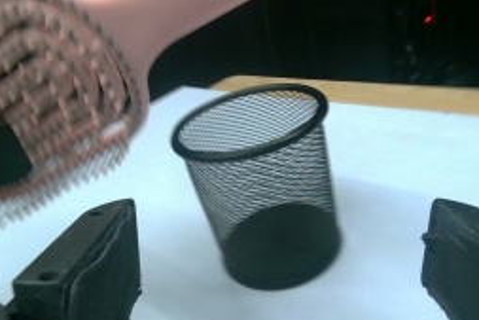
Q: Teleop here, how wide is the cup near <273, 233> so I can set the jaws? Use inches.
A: 2.9
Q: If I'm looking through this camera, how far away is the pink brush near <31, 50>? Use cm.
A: 13.3
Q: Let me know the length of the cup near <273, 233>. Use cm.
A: 12.5
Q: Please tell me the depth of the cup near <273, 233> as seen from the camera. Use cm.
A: 22.9
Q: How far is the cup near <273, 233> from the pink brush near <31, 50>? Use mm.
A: 146
